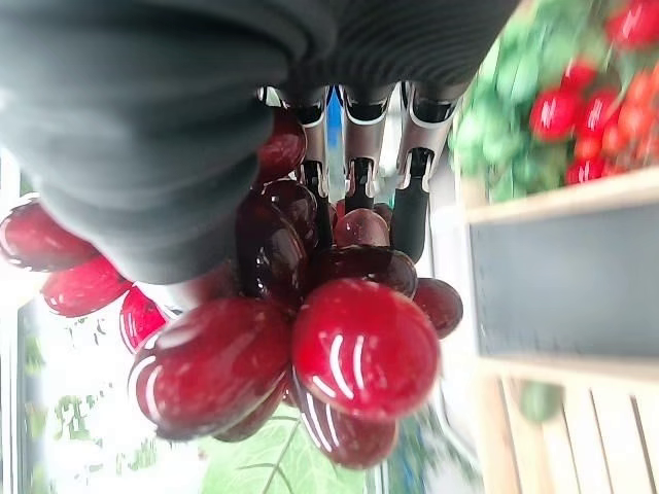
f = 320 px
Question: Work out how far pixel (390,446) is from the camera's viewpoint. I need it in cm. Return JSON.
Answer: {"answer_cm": 8.3}

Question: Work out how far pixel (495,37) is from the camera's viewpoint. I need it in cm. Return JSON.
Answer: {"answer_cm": 7.6}

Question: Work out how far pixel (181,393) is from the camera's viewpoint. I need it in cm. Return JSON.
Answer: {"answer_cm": 6.6}

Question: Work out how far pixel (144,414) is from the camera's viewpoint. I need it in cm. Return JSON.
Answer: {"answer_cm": 6.8}

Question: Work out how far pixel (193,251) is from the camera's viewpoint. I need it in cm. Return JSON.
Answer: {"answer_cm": 6.5}

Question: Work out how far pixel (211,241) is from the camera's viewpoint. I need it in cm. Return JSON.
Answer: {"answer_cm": 6.7}

